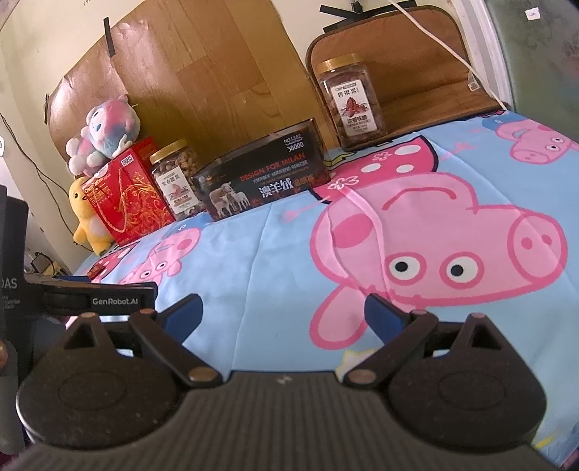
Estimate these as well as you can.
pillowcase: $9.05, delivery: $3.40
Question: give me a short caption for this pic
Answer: gripper over a cartoon pig bedsheet

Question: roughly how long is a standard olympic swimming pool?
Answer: 50 metres

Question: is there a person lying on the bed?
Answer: no, nobody's there

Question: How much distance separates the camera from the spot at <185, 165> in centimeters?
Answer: 50.0 centimeters.

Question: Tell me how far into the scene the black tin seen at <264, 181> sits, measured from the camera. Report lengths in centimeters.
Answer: 38.2 centimeters.

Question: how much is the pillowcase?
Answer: the pillowcase is $9.05.

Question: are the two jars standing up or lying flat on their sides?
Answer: they're both propped upright, leaning back a bit.

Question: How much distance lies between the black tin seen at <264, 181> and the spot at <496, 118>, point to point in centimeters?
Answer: 40.7 centimeters.

